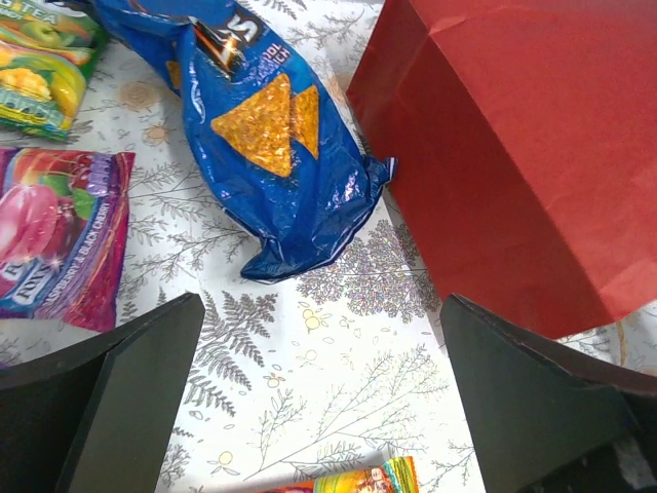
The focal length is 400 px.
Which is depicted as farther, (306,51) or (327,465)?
(306,51)

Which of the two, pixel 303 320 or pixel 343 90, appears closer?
pixel 303 320

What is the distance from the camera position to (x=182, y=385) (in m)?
0.130

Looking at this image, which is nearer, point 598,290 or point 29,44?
point 598,290

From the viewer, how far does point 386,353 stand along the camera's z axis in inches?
12.38

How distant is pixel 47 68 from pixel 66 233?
5.09 inches

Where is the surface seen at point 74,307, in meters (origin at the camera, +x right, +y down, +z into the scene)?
(-0.152, 0.033, 0.233)

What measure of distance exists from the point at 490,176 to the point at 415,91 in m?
0.085

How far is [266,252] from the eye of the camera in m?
0.265

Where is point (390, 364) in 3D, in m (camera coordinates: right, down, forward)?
(0.046, 0.088, 0.313)

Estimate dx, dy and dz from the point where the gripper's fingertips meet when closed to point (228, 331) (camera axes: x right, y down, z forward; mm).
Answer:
(-70, 38, 137)

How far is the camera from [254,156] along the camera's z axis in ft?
0.957

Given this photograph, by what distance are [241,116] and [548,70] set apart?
0.716 ft

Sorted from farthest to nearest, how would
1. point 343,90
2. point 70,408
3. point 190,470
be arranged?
point 343,90 > point 190,470 > point 70,408

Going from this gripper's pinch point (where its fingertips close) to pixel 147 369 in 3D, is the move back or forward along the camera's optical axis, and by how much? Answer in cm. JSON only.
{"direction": "back", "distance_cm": 4.5}

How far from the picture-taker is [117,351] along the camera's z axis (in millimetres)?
90

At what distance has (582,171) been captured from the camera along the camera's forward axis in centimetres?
24.7

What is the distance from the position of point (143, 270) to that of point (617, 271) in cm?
30.1

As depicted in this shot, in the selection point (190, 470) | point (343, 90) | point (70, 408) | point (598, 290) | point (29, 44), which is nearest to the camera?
point (70, 408)

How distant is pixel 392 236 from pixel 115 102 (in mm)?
251

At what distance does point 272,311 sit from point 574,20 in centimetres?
31.9

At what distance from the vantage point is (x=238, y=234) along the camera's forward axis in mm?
310

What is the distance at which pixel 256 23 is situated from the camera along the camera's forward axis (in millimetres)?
325

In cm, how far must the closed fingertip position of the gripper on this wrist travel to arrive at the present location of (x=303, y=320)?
15.9

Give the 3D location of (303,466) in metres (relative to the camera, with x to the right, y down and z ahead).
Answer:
(-0.019, 0.147, 0.272)

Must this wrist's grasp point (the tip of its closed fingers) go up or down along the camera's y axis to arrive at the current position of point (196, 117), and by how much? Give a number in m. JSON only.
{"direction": "up", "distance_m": 0.103}

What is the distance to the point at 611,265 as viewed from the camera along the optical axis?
0.737 feet
